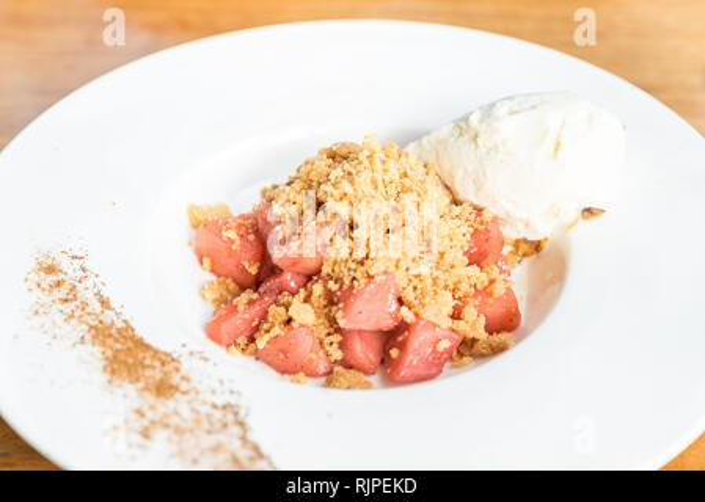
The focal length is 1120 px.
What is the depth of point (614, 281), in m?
0.40
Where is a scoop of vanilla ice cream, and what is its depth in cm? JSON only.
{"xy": [531, 160], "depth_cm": 42.0}
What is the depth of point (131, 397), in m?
0.35
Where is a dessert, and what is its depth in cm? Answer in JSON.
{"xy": [357, 272], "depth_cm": 39.2}
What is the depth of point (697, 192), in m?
0.43
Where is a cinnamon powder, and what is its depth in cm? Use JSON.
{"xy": [143, 374], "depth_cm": 36.0}
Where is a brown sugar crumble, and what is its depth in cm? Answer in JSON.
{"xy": [368, 254], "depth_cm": 39.5}
